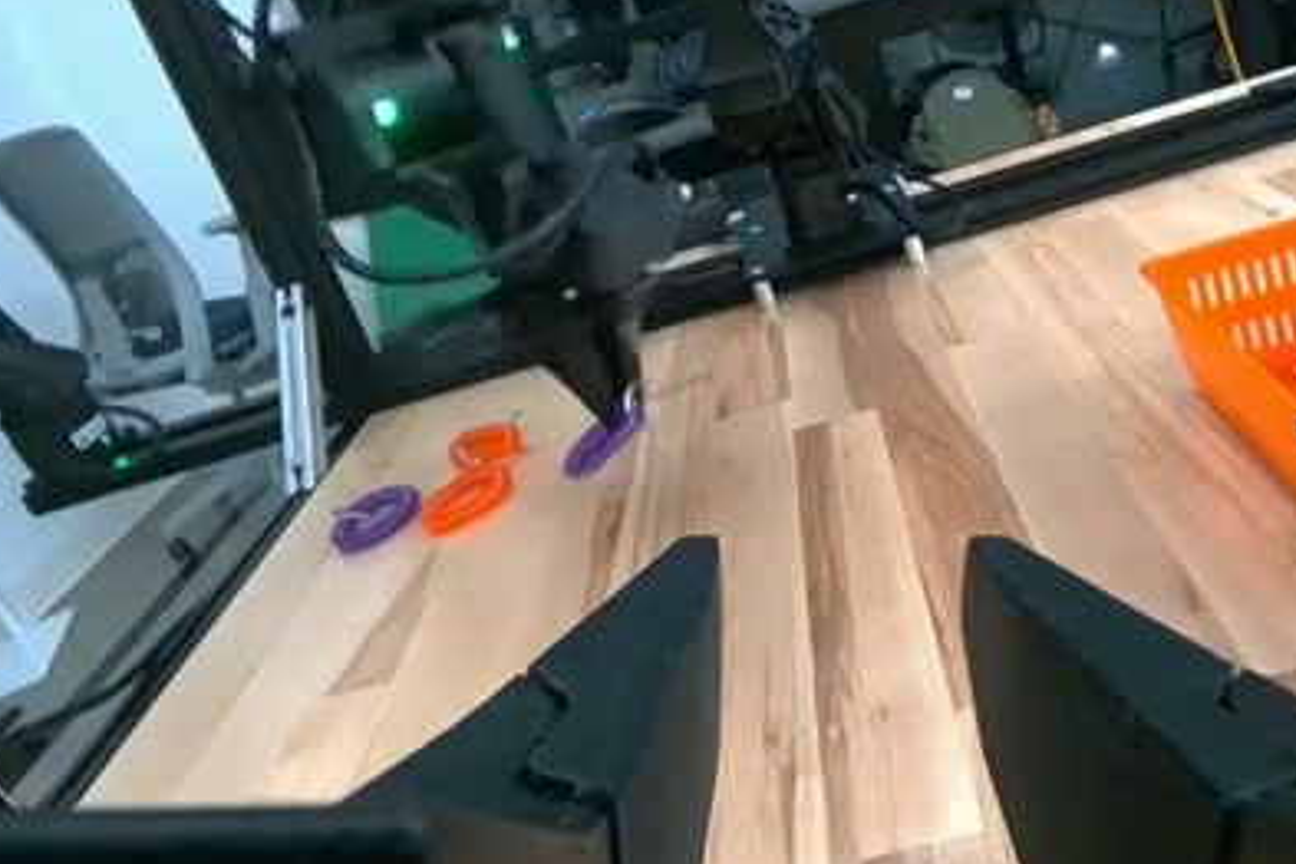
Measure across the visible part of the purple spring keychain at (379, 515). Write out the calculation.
Real size ≈ 5.2 cm
Edge pixels: (331, 539), (420, 495)
Apparent size = √((420 − 331)² + (539 − 495)²) = 99 px
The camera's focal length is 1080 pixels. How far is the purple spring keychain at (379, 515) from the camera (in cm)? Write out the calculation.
Depth = focal length × real size ÷ apparent size = 1080 × 5.2 ÷ 99 = 56.7 cm
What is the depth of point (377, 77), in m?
0.423
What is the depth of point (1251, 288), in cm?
44.9
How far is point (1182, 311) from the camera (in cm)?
42.4
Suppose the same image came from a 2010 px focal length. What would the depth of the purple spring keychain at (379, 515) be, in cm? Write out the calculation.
Depth = focal length × real size ÷ apparent size = 2010 × 5.2 ÷ 99 = 105.6 cm
